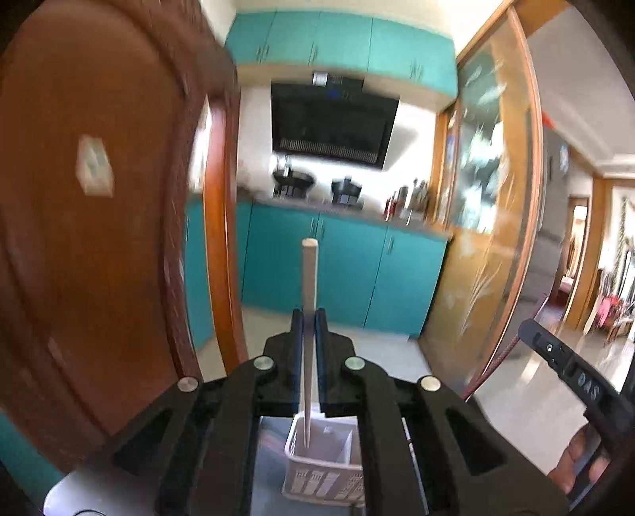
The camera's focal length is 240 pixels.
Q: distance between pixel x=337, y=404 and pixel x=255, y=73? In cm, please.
Roughly 200.6 cm.

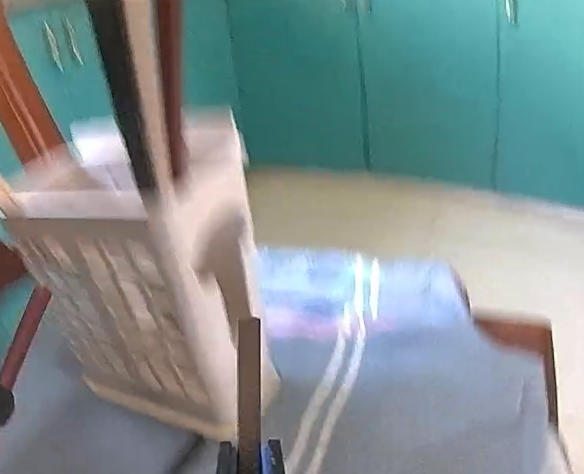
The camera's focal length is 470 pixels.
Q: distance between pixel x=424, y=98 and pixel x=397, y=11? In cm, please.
Roughly 27.7 cm.

